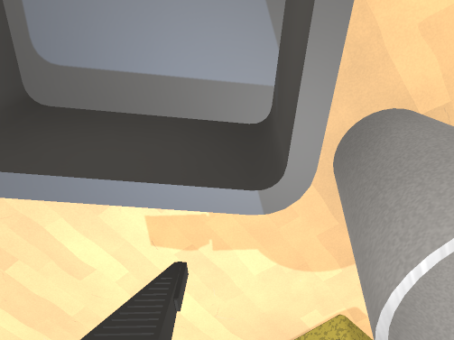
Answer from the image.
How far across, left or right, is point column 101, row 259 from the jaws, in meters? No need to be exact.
Roughly 0.09 m left for point column 101, row 259.
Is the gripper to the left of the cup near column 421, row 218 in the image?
Yes.
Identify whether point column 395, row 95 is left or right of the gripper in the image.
Confirmed: right.
